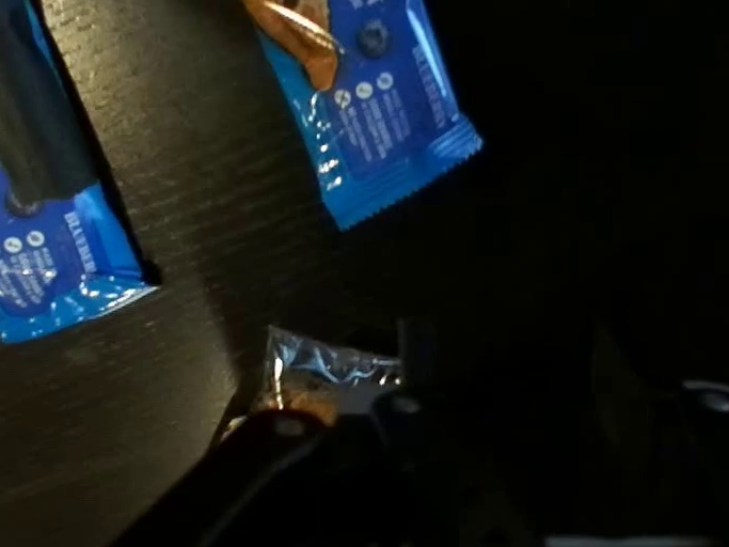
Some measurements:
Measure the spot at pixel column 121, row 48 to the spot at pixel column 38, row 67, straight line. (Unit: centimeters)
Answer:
2.2 cm
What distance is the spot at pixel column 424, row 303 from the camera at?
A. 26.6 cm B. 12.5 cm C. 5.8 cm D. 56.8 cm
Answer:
A
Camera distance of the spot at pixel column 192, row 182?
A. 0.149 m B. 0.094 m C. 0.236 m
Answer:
C
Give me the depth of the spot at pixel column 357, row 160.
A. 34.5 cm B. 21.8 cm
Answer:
B
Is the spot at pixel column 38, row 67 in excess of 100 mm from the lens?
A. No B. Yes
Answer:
B
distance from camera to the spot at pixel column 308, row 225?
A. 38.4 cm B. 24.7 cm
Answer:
B
